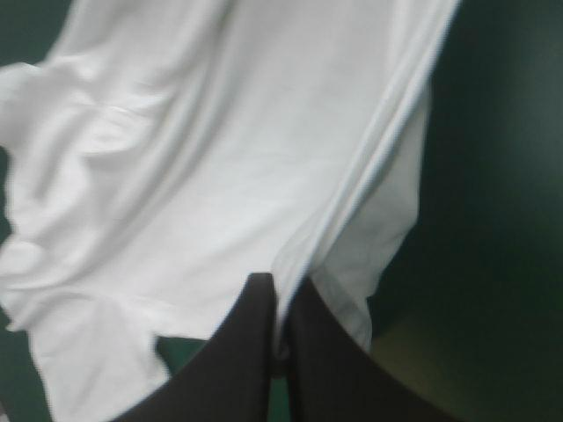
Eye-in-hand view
distance pixel (354,345) and pixel (559,91)
(in metres) Reply in plain English.
The 3D distance between pixel (354,345) and pixel (559,91) comes to 0.18m.
Of the two, pixel (559,91) and pixel (354,345), which is closest to the camera? Reply in plain English.
Looking at pixel (559,91) and pixel (354,345), the camera sits closer to pixel (354,345).
Work out how far pixel (357,359) is from the camera's viewpoint. (in metres) Reply in plain English.
From the lens, pixel (357,359) is about 0.08m away.
Find the distance between pixel (243,328) and the camera. (in metres) Reply in plain English.
The z-distance from the camera to pixel (243,328) is 0.09m.
Looking at this photo, what's the depth of pixel (349,353)? (in metres) Reply in plain English.
Along the camera's viewing axis, pixel (349,353) is 0.08m out.
